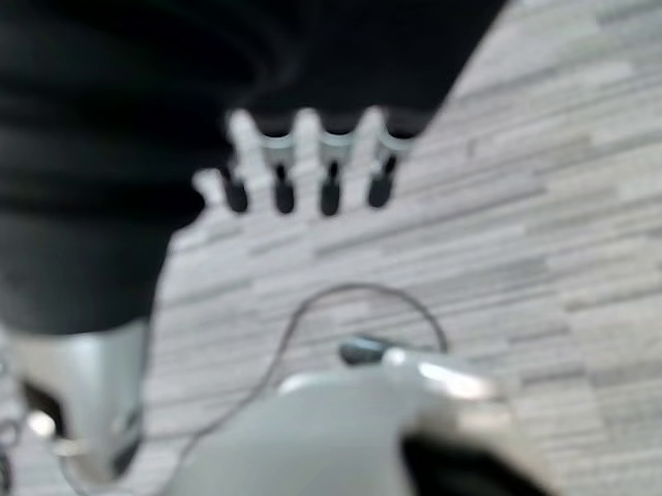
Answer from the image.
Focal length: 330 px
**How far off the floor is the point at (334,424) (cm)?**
50.9

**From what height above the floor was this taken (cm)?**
65.5

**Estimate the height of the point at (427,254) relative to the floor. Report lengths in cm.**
0.0

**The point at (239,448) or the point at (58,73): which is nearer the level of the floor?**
point at (239,448)

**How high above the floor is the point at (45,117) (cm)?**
61.9

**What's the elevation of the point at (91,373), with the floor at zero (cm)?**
54.6

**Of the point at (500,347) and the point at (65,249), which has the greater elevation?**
point at (65,249)

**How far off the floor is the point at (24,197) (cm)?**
60.0

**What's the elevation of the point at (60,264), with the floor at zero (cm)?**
58.3

